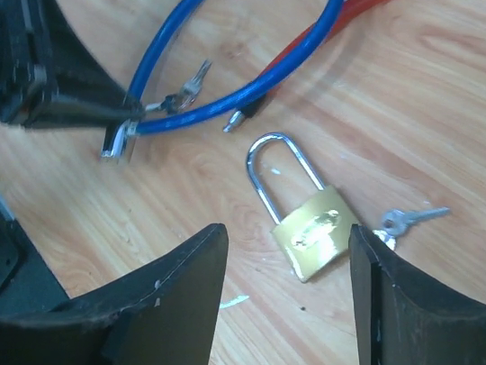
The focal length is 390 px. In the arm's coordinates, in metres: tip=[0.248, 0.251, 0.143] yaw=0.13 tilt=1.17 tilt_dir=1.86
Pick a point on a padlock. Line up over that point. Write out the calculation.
Padlock: pixel (314, 232)
Going straight down, the gripper lands at: (357, 259)
Error right in the image ≈ -0.026 m
Error up in the image ≈ 0.019 m
Image right, in the arm's axes = (cos(yaw), sin(yaw)) = (cos(0.13), sin(0.13)) = (0.992, 0.130)
Image up, in the arm's axes = (-sin(yaw), cos(yaw)) = (-0.130, 0.992)
Move = error right × image right + error up × image up = -0.026 × (0.992, 0.130) + 0.019 × (-0.130, 0.992) = (-0.028, 0.015) m
Goal = tip + move = (0.248, 0.251) + (-0.028, 0.015) = (0.220, 0.266) m
Distance to move = √((-0.028)² + 0.015²) = 0.032 m
Already lined up (within 0.02 m)? 0.032 ≥ 0.02, so no
